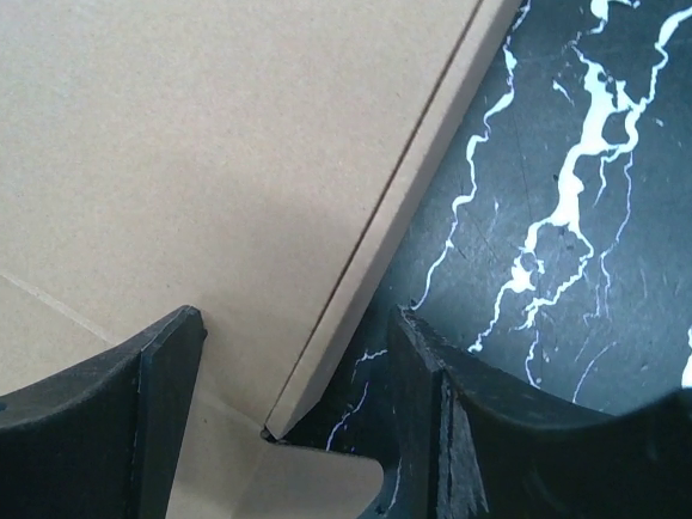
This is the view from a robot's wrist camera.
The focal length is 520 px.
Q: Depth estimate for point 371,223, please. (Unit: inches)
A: 5.7
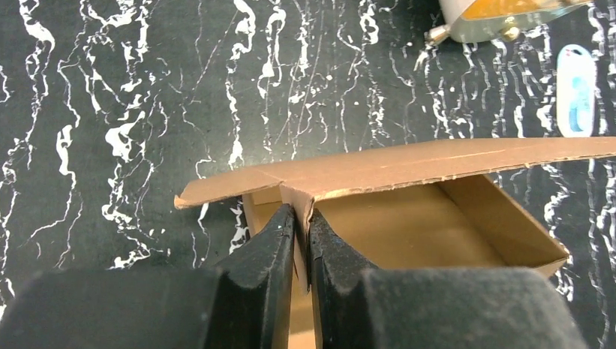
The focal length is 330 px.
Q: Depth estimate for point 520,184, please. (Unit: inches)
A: 19.2
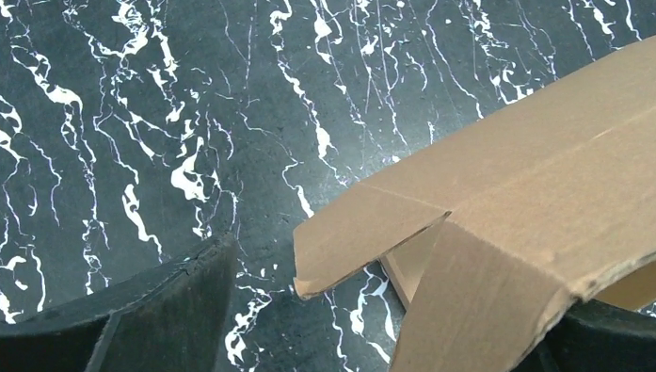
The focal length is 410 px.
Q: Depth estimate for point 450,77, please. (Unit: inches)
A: 14.9
